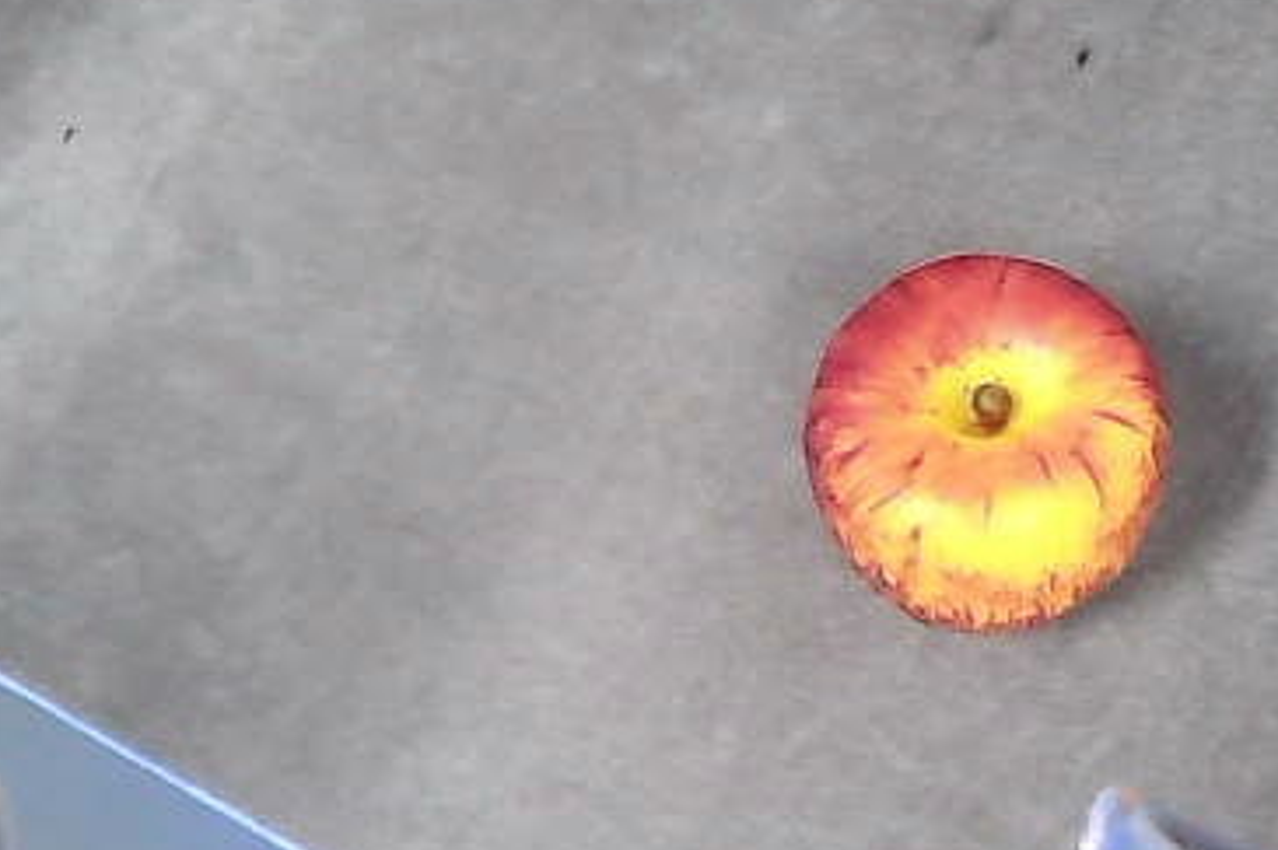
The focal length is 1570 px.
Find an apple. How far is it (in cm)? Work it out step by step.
Position in the image: (989, 421)
Edge pixels: (987, 253), (987, 627)
Apparent span = 627 - 253 = 374 px
Actual span ≈ 7.3 cm
Depth = focal length × actual span / apparent span = 1570 × 7.3 / 374 = 30.6 cm
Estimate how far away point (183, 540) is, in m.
0.428
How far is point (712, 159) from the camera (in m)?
0.408
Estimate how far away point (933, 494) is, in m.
0.292
